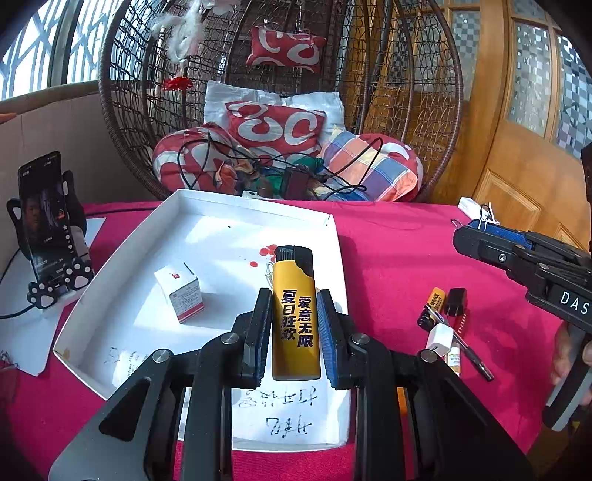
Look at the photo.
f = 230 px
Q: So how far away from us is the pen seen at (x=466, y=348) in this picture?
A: 19.9 cm
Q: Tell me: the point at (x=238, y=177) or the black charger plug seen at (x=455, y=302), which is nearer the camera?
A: The black charger plug seen at (x=455, y=302)
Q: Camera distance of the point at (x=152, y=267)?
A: 24.5 cm
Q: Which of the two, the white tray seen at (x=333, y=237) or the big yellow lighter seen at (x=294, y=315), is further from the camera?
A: The white tray
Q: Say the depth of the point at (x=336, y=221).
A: 40.7 cm
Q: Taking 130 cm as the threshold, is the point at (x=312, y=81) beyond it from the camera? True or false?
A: False
